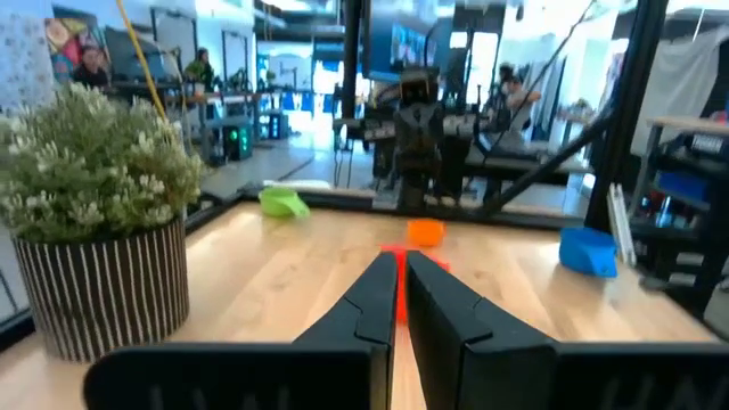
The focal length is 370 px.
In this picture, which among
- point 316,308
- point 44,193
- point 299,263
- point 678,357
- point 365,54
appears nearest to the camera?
point 678,357

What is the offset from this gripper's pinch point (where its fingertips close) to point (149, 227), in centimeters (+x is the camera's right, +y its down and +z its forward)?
(-20.3, -0.3, 21.4)

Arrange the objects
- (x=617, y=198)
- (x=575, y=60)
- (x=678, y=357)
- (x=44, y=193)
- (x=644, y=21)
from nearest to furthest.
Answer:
1. (x=678, y=357)
2. (x=44, y=193)
3. (x=644, y=21)
4. (x=617, y=198)
5. (x=575, y=60)

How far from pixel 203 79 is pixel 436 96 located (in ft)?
14.904

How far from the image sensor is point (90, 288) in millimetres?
306

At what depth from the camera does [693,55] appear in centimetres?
256.5

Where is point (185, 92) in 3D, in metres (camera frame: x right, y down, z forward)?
(-2.111, -1.338, 4.238)

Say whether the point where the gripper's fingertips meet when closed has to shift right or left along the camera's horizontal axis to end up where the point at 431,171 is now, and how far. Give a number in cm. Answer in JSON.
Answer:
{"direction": "right", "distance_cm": 11.7}

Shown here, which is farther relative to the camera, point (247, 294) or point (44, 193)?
point (247, 294)

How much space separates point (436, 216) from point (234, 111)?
14.897 feet

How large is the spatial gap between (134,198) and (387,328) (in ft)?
0.996

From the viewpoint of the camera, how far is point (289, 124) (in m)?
4.851

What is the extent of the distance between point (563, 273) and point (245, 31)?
4.963 m

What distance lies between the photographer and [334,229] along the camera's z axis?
666 millimetres

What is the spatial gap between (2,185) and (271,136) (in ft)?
15.803

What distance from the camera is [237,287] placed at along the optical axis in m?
0.462

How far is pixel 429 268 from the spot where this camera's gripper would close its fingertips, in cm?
1.9

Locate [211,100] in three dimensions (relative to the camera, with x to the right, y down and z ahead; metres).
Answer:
(-1.898, -1.308, 4.457)

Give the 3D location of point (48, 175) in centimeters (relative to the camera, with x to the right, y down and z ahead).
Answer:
(-23.0, -2.3, 26.3)

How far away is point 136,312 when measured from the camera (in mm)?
333

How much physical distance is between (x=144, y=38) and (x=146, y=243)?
4.743m

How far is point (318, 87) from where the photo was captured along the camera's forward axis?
15.518 ft

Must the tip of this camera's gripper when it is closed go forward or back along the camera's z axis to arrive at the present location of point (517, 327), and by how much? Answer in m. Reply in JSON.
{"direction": "back", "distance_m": 0.047}

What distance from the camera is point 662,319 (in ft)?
1.458

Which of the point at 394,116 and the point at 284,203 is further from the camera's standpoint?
the point at 284,203

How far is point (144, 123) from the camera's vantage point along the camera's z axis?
1.044ft

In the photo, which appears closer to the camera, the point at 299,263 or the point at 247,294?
the point at 247,294
